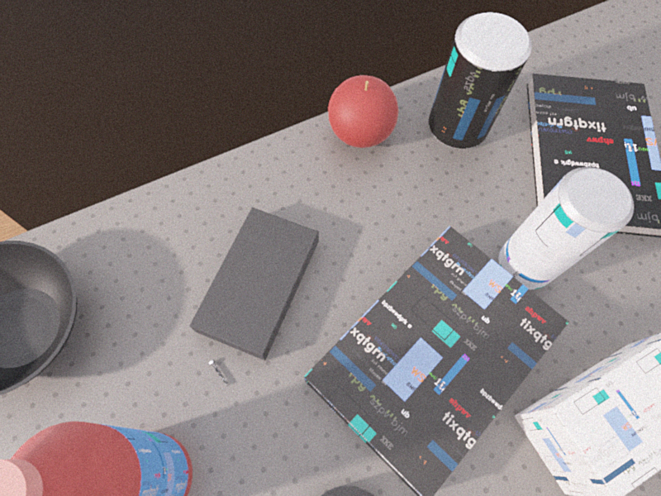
The distance between the lens and the book at (x=435, y=360) is 39.3 cm.
The z-distance from the camera to the box at (x=256, y=283) is 42.4 cm.
From the lens, the surface at (x=187, y=452) is about 39.0 cm away.
The camera sees the can at (x=567, y=226) at a depth of 34.4 cm.
